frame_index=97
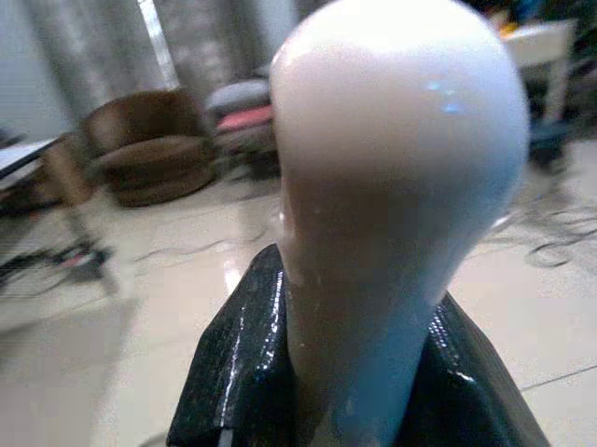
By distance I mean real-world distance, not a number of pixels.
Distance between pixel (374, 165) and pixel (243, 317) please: 3.3cm.
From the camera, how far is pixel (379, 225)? 5.2cm.
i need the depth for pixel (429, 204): 5.1cm.
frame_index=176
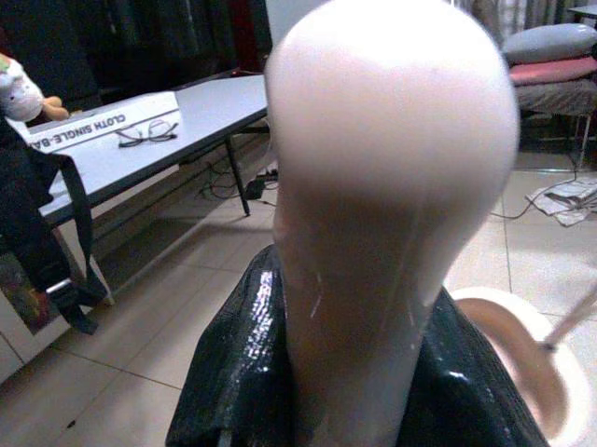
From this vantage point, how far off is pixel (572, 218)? 133.2cm.
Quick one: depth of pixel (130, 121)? 98.0cm.
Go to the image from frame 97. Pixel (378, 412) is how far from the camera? 5.8cm.
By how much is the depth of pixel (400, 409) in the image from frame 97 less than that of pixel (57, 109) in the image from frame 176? 52.7cm.
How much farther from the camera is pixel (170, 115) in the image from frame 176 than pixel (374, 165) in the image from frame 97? 98.0cm.
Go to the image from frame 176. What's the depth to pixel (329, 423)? 6.0cm.
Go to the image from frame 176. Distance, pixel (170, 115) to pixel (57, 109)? 45.7cm.
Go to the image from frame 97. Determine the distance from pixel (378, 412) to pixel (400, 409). 0.5cm.
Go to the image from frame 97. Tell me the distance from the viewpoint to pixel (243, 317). 6.3cm.
